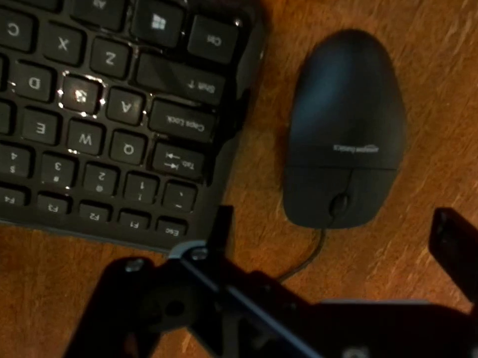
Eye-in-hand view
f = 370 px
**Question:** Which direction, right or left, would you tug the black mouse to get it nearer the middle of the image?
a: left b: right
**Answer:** a: left

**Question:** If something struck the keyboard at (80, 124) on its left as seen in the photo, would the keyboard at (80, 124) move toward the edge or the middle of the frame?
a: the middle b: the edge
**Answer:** a: the middle

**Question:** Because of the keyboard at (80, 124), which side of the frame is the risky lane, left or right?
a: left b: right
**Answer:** a: left

